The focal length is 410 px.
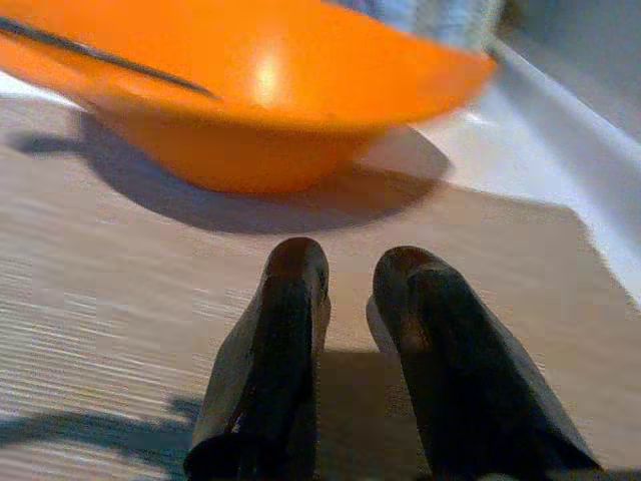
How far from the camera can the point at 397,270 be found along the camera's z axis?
9.3 centimetres

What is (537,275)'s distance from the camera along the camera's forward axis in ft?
0.520

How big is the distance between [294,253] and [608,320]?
121 millimetres

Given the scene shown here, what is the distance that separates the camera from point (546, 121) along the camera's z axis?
0.935ft

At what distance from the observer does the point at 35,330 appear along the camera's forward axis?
0.337 ft

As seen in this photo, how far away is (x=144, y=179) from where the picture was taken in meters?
0.161

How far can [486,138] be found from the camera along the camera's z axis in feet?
0.910

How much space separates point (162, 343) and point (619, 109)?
26.5 cm

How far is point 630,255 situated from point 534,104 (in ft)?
0.584

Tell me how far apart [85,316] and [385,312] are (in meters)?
0.079

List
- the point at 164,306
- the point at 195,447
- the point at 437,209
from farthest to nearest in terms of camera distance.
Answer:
1. the point at 437,209
2. the point at 164,306
3. the point at 195,447

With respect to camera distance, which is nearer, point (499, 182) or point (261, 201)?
point (261, 201)

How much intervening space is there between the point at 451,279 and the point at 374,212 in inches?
3.81

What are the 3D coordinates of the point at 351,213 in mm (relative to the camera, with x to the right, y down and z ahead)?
(13, -10, 170)

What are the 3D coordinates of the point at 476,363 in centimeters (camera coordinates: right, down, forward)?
(2.4, 1.9, 6.2)

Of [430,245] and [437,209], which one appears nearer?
[430,245]

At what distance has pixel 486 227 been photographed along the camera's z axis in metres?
0.180

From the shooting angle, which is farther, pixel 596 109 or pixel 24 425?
pixel 596 109

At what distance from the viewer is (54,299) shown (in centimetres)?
11.1

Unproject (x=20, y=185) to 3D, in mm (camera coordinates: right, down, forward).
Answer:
(-109, -19, 147)

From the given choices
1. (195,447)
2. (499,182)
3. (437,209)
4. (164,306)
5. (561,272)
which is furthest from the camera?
(499,182)

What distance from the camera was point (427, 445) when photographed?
0.234ft
